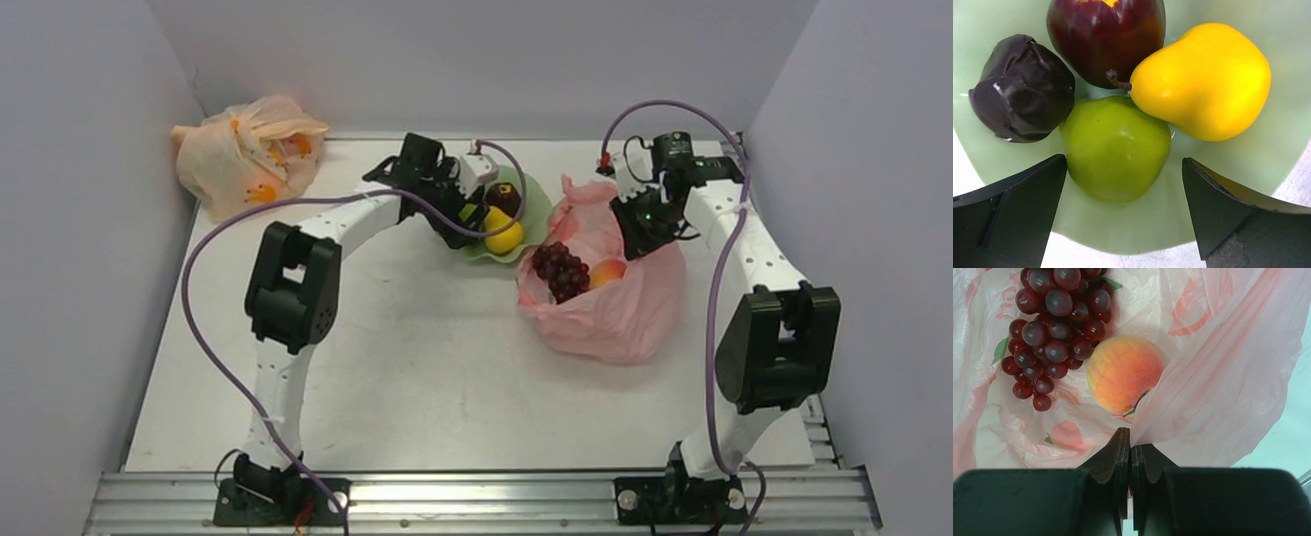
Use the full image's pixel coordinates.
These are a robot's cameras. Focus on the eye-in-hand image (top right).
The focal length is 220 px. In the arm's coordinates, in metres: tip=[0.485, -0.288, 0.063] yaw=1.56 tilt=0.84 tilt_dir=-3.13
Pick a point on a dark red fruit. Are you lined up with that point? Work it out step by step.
Dark red fruit: at (1103, 39)
Where the gripper would land if lowered vertically: (1123, 162)
Gap right in the picture ≈ -0.007 m
Gap up in the picture ≈ 0.067 m
Picture right, in the arm's axes = (cos(yaw), sin(yaw)) = (cos(1.56), sin(1.56)) = (0.011, 1.000)
Picture up, in the arm's axes = (-sin(yaw), cos(yaw)) = (-1.000, 0.011)
Move = gap right × picture right + gap up × picture up = -0.007 × (0.011, 1.000) + 0.067 × (-1.000, 0.011) = (-0.067, -0.006) m
Target = tip + move = (0.485, -0.288) + (-0.067, -0.006) = (0.418, -0.294) m
Distance to move = √((-0.067)² + (-0.006)²) = 0.067 m
Lined up (within 0.02 m)? 0.067 ≥ 0.02, so no
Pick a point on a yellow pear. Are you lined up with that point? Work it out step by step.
Yellow pear: at (1204, 78)
Where the gripper would land if lowered vertically: (1123, 162)
Gap right in the picture ≈ 0.044 m
Gap up in the picture ≈ 0.049 m
Picture right, in the arm's axes = (cos(yaw), sin(yaw)) = (cos(1.56), sin(1.56)) = (0.011, 1.000)
Picture up, in the arm's axes = (-sin(yaw), cos(yaw)) = (-1.000, 0.011)
Move = gap right × picture right + gap up × picture up = 0.044 × (0.011, 1.000) + 0.049 × (-1.000, 0.011) = (-0.049, 0.045) m
Target = tip + move = (0.485, -0.288) + (-0.049, 0.045) = (0.436, -0.243) m
Distance to move = √((-0.049)² + 0.045²) = 0.067 m
Lined up (within 0.02 m)? 0.067 ≥ 0.02, so no
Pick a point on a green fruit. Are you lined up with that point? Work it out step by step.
Green fruit: at (1115, 145)
Where the gripper would land if lowered vertically: (1123, 162)
Gap right in the picture ≈ -0.002 m
Gap up in the picture ≈ 0.013 m
Picture right, in the arm's axes = (cos(yaw), sin(yaw)) = (cos(1.56), sin(1.56)) = (0.011, 1.000)
Picture up, in the arm's axes = (-sin(yaw), cos(yaw)) = (-1.000, 0.011)
Move = gap right × picture right + gap up × picture up = -0.002 × (0.011, 1.000) + 0.013 × (-1.000, 0.011) = (-0.013, -0.002) m
Target = tip + move = (0.485, -0.288) + (-0.013, -0.002) = (0.472, -0.290) m
Distance to move = √((-0.013)² + (-0.002)²) = 0.013 m
Lined up (within 0.02 m)? 0.013 < 0.02, so yes
